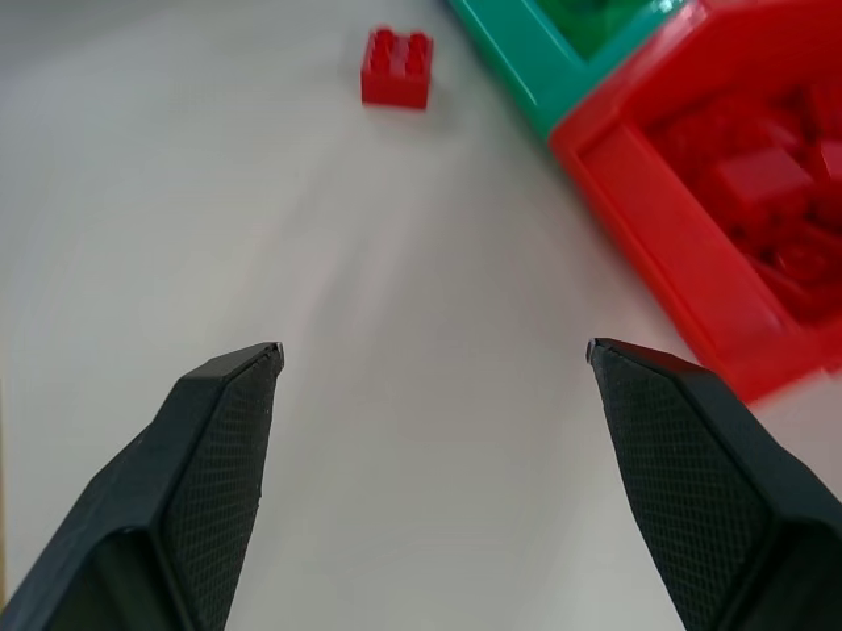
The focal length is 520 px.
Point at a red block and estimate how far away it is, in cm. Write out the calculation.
Position in the image: (397, 66)
Opposite edges: (392, 107), (399, 33)
Apparent size = sqrt((399 - 392)^2 + (107 - 33)^2) = 74 px
Real size: about 3.7 cm
Distance = focal length * real size / apparent size = 520 * 3.7 / 74 = 26.0 cm
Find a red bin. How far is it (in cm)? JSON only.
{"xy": [738, 197], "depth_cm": 18.3}
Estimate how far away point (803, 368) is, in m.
0.150
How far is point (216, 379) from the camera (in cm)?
7.6
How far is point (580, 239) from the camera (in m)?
0.221
